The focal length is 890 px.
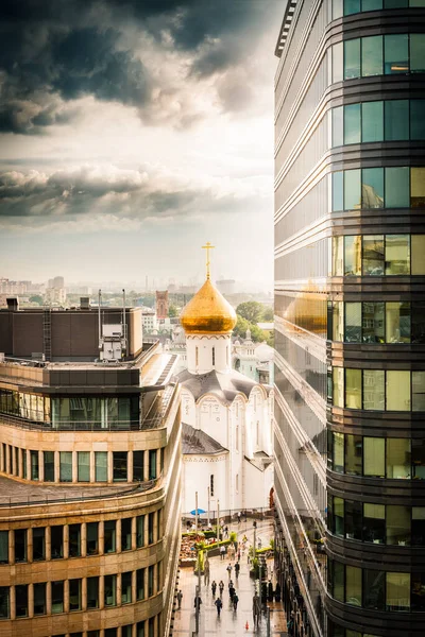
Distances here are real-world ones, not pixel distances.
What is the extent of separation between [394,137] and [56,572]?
23.0 metres

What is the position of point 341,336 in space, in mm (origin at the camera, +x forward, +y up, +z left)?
(33000, -649, -4781)

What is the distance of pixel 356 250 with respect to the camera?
32.7m

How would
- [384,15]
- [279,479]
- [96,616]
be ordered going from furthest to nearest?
[279,479] → [96,616] → [384,15]

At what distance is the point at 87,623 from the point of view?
39.4 m

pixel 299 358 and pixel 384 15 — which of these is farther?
pixel 299 358

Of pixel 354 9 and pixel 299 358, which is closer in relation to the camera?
pixel 354 9

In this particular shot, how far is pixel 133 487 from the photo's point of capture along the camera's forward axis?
41.6 m

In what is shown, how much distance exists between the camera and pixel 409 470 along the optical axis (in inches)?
1257

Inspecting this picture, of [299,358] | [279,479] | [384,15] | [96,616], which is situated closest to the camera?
[384,15]

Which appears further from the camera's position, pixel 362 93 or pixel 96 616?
pixel 96 616

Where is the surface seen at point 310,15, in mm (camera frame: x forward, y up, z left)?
(39594, 13479, -4367)

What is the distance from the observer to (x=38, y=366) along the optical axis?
4734 centimetres

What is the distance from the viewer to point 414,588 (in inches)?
1259

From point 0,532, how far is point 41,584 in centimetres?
298

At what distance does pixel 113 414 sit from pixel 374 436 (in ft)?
48.8

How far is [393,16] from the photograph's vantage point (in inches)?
1228

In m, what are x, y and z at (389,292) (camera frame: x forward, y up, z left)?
(31.77, 0.93, -6.31)

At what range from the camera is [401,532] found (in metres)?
32.1

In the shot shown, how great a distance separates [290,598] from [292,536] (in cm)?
582

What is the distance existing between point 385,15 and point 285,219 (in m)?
26.2

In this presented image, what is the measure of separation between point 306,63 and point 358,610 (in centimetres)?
2448

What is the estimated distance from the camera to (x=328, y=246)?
111 feet
